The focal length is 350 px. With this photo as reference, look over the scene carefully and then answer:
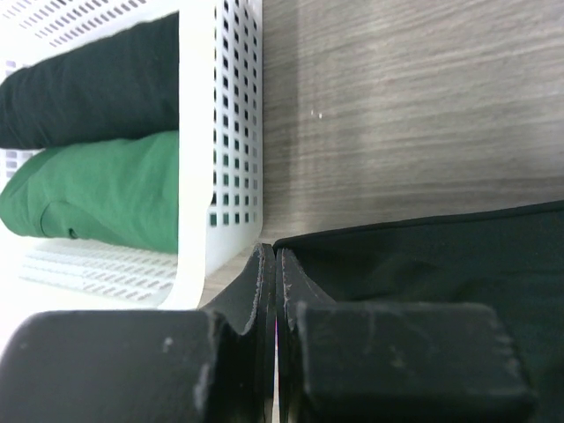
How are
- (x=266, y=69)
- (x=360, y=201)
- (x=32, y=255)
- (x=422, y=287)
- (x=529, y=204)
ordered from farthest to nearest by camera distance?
(x=32, y=255) → (x=266, y=69) → (x=360, y=201) → (x=422, y=287) → (x=529, y=204)

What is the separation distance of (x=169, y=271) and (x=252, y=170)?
0.081 m

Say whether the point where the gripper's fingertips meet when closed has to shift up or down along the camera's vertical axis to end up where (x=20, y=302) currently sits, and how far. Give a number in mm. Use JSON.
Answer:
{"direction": "down", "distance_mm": 40}

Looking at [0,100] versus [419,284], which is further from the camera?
[0,100]

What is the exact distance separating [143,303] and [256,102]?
13.9 centimetres

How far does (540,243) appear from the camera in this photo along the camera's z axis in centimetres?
16.3

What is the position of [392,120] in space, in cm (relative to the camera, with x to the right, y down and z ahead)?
(6.4, -5.4, 20.2)

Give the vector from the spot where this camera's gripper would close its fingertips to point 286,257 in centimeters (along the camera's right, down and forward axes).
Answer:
(0.5, -0.2, -2.3)

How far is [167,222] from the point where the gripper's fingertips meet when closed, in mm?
79

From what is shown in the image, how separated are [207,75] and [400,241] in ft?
0.428

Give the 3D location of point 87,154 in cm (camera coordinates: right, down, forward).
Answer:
(-13.8, -4.1, 24.2)

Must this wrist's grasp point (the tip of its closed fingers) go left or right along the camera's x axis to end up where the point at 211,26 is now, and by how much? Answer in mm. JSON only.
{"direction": "left", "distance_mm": 25}

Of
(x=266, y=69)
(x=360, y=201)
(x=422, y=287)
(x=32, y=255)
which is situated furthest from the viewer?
(x=32, y=255)

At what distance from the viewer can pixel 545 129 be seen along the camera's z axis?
165 millimetres

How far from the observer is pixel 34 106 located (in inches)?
10.80

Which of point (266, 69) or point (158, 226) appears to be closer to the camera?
point (158, 226)

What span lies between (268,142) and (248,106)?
0.122 ft

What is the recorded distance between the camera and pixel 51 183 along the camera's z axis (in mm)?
253

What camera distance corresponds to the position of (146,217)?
20.3 cm

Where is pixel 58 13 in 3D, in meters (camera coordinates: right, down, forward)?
(-0.204, -0.182, 0.312)

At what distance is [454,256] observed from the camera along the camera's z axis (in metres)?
0.182

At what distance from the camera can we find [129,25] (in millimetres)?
309

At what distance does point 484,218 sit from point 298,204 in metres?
0.110

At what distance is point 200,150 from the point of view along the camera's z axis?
0.453 feet

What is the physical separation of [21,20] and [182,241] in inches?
13.35

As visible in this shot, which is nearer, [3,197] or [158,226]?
[158,226]

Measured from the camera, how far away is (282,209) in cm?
24.0
